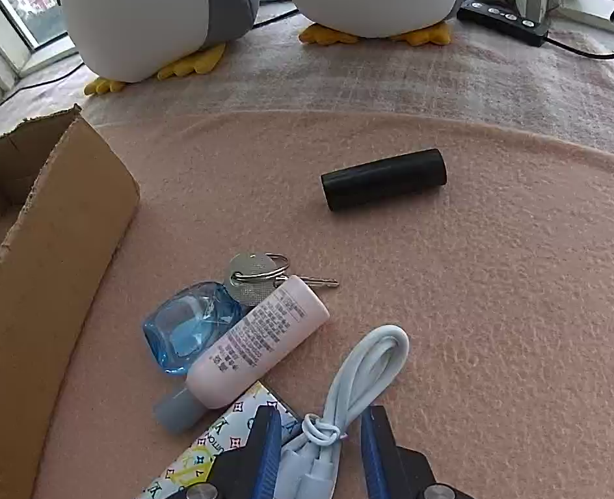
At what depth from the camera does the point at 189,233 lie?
188 millimetres

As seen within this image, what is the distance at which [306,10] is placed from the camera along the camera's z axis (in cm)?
24.8

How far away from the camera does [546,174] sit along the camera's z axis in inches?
6.33

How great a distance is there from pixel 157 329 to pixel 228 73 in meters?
0.204

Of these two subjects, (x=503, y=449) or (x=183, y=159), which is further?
(x=183, y=159)

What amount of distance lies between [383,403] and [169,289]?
0.348 feet

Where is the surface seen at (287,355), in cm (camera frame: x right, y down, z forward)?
(-0.7, 3.9, 14.3)

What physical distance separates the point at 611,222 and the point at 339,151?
13.2 centimetres

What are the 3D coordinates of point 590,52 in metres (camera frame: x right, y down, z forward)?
(0.197, -0.152, 0.209)

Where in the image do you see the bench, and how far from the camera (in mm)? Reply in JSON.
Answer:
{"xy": [578, 332], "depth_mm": 121}

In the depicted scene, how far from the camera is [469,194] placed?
16.3 cm

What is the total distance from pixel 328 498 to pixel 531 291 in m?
0.103

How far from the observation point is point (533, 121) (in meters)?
0.183

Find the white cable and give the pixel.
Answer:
(351, 390)

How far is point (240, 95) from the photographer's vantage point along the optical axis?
24.8 centimetres

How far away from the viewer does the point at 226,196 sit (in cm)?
19.6

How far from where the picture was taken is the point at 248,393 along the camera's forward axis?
0.129 meters

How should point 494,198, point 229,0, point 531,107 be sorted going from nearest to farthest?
point 494,198, point 531,107, point 229,0

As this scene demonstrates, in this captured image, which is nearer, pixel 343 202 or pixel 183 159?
pixel 343 202
